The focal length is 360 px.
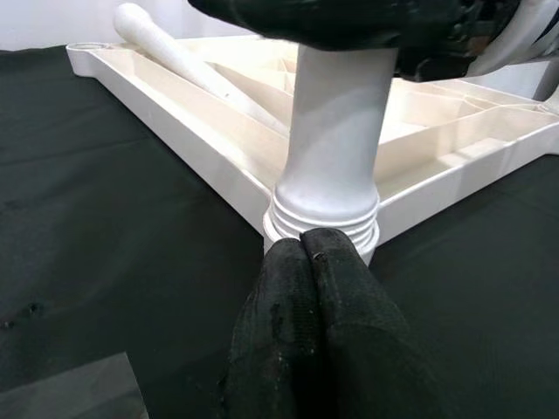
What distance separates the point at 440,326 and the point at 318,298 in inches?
5.29

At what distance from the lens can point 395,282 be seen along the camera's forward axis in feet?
0.630

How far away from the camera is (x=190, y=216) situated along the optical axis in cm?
22.3

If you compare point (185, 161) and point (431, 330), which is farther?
point (185, 161)

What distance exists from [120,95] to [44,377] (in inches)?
10.54

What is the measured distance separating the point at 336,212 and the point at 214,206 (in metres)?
0.103

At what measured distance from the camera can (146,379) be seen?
146 millimetres

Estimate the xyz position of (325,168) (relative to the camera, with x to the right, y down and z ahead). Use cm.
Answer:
(1.8, -1.6, 14.6)

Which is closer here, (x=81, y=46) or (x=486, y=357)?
(x=486, y=357)

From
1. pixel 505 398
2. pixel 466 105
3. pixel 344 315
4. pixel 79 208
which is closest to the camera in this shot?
pixel 344 315

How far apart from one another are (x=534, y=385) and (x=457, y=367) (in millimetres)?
32

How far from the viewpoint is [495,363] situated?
0.526 ft

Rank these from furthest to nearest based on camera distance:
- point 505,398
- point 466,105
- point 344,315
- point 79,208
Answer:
point 466,105 > point 79,208 > point 505,398 > point 344,315

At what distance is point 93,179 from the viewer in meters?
0.253

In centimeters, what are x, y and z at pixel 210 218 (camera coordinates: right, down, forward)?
(-4.4, 0.6, 22.2)

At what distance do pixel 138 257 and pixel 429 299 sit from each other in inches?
6.12

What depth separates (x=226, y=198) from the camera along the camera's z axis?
225mm

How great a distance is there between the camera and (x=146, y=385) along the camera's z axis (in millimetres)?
149

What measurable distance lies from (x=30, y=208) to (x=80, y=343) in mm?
117

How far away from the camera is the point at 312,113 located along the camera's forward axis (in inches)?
5.13

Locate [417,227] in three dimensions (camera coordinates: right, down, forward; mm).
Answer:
(88, 12, 233)

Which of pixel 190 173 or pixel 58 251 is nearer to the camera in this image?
pixel 58 251

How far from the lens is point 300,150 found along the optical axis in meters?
0.146
